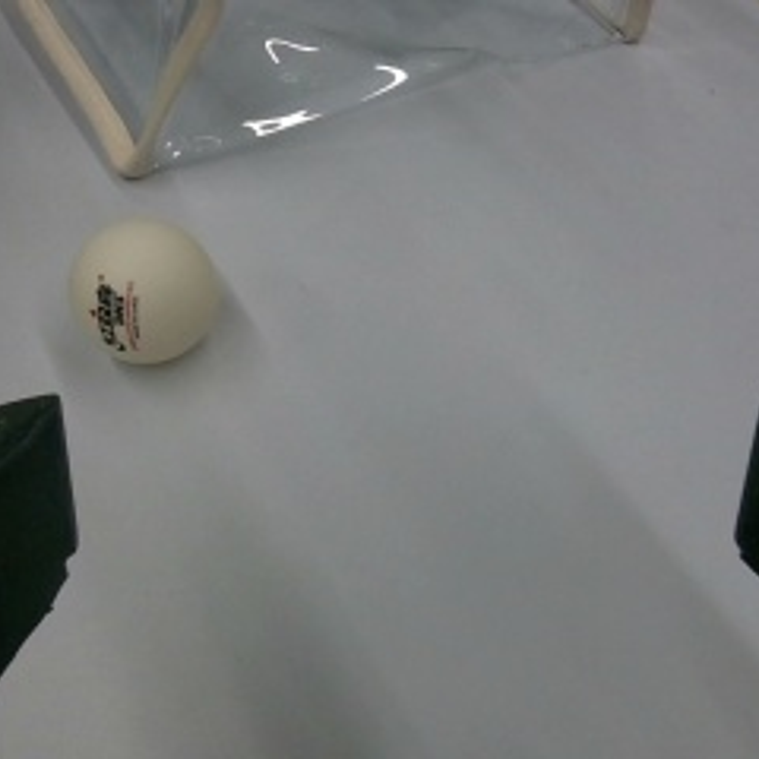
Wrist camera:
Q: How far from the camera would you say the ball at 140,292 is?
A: 172 mm
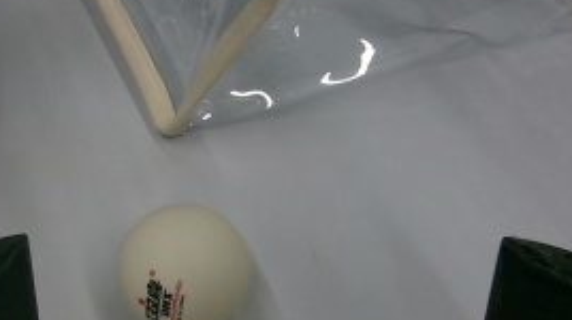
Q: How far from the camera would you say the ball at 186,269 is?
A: 123 mm
